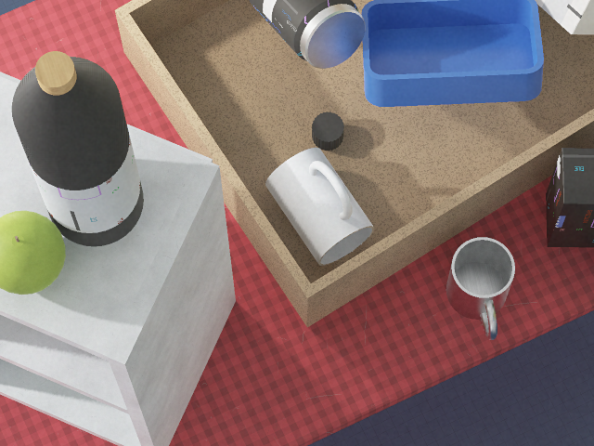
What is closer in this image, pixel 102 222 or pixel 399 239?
pixel 102 222

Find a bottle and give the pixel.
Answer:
(79, 149)

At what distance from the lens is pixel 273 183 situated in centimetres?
223.1

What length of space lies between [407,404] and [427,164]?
35.11 inches

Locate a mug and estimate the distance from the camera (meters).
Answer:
(481, 281), 2.251 meters

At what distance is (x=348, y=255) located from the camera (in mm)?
2262

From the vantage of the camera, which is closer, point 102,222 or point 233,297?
point 102,222

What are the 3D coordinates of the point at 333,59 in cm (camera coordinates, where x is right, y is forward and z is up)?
(4.1, 219.4, 18.1)

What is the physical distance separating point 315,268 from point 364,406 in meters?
0.17

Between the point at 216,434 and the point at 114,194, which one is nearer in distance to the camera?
the point at 114,194

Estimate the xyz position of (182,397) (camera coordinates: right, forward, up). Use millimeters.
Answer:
(-124, 2153, -189)

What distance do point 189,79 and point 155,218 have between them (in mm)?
551

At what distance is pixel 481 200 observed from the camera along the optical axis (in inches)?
86.64

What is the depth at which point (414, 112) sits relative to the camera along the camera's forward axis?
231.6cm

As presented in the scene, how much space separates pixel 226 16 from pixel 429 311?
0.43 meters

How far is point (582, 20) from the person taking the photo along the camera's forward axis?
219.0cm

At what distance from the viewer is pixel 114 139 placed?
5.241 feet

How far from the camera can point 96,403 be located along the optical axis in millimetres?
2195

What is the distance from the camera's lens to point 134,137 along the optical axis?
1830mm
